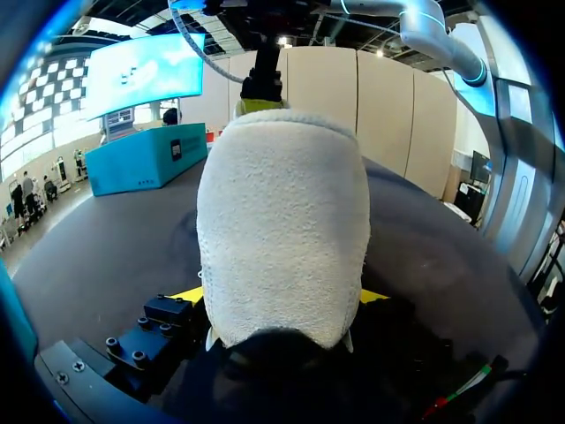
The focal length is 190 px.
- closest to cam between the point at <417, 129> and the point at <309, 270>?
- The point at <309, 270>
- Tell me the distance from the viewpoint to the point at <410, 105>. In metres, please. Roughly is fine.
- 1.6m
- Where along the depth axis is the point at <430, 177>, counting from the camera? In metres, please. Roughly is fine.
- 2.0m
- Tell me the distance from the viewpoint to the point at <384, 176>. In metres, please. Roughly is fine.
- 0.5m
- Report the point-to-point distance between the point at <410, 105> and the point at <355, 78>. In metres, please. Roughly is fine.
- 0.8m
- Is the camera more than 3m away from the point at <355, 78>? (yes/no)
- No
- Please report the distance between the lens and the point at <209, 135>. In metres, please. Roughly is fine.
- 1.7m
